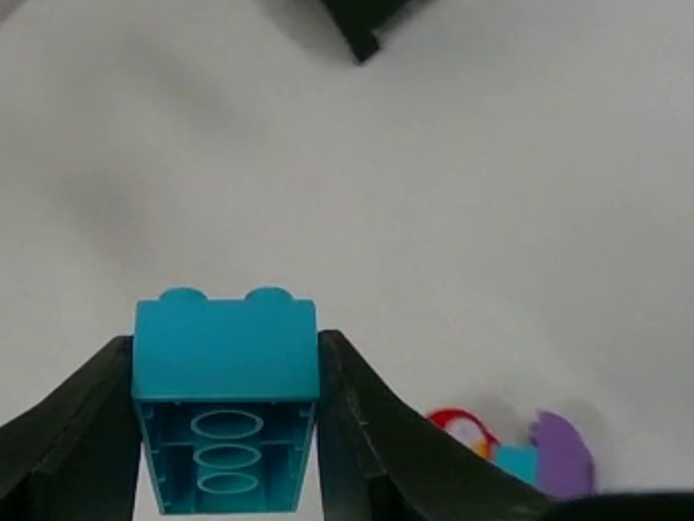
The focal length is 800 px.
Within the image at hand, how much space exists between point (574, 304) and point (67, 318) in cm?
32.8

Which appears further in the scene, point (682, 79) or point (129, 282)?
point (129, 282)

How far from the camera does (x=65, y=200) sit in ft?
1.925

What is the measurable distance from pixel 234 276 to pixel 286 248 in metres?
0.038

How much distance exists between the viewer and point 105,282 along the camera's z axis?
1.740ft

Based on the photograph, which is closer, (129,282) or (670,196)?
(670,196)

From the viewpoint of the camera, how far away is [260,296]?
14.0 centimetres

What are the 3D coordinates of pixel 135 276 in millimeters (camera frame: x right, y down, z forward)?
(-142, 11, 522)

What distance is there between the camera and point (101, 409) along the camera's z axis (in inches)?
4.11

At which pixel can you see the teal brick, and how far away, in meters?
[224,403], 0.136 meters

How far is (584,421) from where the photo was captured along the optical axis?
37.5 cm

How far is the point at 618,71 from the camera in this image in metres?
0.453

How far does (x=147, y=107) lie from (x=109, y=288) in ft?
0.507

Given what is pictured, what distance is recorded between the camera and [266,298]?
0.140 meters

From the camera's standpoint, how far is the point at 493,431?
387mm

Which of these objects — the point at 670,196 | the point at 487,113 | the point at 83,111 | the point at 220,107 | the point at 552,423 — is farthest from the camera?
the point at 83,111

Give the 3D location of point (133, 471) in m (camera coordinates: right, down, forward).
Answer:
(-0.035, 0.034, 0.127)

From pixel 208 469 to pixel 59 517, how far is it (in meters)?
0.078
